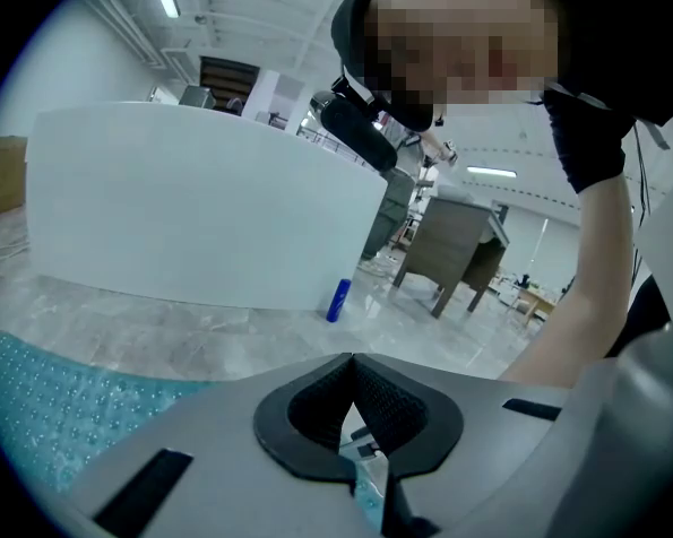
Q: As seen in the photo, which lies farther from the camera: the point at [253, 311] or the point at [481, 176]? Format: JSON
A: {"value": "point at [481, 176]"}
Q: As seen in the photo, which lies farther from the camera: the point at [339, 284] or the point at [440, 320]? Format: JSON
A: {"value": "point at [440, 320]"}
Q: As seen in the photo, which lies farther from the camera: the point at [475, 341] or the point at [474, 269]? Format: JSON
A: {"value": "point at [474, 269]"}
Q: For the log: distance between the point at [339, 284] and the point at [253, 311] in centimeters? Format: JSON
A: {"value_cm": 31.5}
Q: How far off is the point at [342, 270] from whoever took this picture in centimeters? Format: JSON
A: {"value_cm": 68.0}
